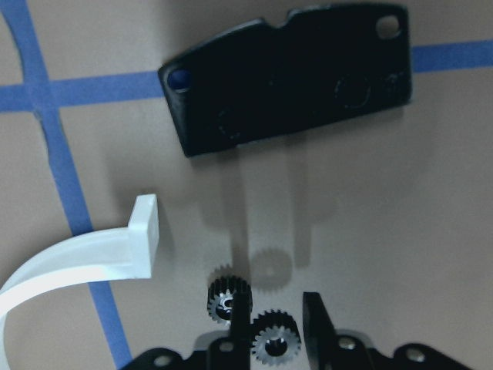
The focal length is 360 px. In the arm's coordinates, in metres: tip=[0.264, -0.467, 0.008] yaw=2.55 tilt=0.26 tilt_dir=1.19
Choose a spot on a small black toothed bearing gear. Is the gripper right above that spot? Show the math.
Small black toothed bearing gear: pixel (225, 287)
Spot straight below the gripper: (271, 287)
Gap right in the picture ≈ -0.022 m
Gap up in the picture ≈ 0.007 m
Picture right, in the arm's axes = (cos(yaw), sin(yaw)) = (cos(2.55), sin(2.55)) = (-0.830, 0.558)
Picture up, in the arm's axes = (-sin(yaw), cos(yaw)) = (-0.558, -0.830)
Move = gap right · picture right + gap up · picture up = -0.022 · (-0.830, 0.558) + 0.007 · (-0.558, -0.830) = (0.014, -0.018) m
New position = tip + move = (0.264, -0.467) + (0.014, -0.018) = (0.278, -0.485) m
Distance to move = √(0.014² + (-0.018)²) = 0.023 m
Lined up (within 0.02 m)? 0.023 ≥ 0.02, so no
